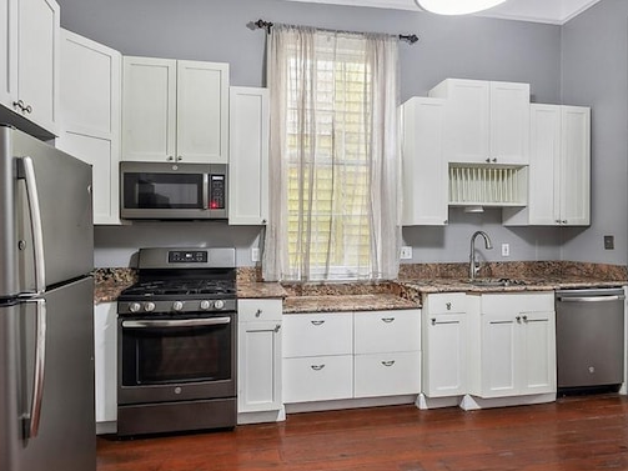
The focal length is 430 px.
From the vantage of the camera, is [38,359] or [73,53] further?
[73,53]

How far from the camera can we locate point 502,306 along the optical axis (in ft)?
10.5

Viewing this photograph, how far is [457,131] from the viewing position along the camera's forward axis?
3516 mm

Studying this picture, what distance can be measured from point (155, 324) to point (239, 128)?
4.92ft

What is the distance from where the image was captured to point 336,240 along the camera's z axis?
3478 mm

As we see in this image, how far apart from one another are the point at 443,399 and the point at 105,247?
278cm

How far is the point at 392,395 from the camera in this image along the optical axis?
10.4 ft

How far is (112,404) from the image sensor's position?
265 centimetres

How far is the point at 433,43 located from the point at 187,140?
7.68 feet

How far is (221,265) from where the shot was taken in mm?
3314

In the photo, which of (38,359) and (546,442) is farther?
(546,442)

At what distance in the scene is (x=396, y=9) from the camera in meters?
3.68

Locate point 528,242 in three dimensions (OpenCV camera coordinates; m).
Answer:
(1.99, 0.07, 4.07)

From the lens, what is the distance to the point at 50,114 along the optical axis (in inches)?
84.5

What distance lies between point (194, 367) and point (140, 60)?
6.97 ft

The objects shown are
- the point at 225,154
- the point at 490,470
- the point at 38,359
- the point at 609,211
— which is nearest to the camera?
the point at 38,359

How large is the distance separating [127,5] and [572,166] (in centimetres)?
390

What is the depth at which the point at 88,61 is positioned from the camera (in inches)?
105

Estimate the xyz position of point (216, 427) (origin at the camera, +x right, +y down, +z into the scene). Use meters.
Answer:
(-0.63, 1.23, 2.74)

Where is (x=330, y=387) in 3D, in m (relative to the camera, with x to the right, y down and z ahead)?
(0.11, 1.08, 3.05)

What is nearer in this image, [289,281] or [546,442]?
[546,442]

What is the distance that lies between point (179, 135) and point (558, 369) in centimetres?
332

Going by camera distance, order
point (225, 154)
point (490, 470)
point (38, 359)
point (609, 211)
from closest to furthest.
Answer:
point (38, 359) → point (490, 470) → point (225, 154) → point (609, 211)
